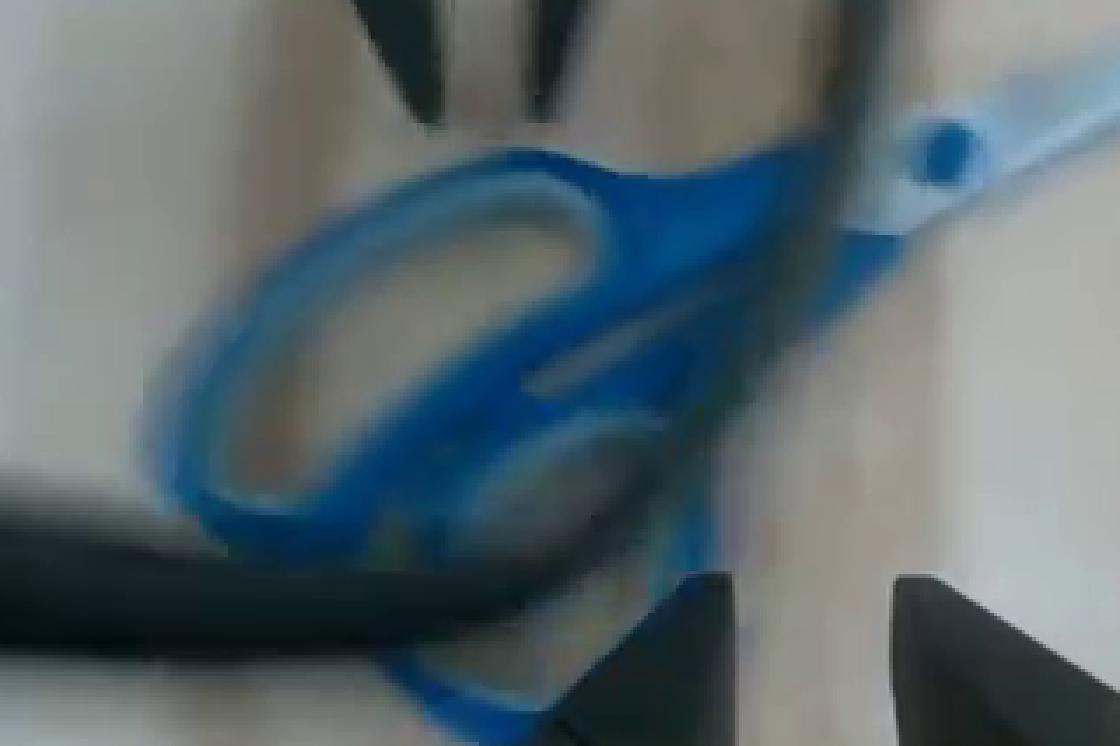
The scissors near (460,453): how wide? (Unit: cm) about 4.7 centimeters
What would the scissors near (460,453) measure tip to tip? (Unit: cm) about 9.9 centimeters
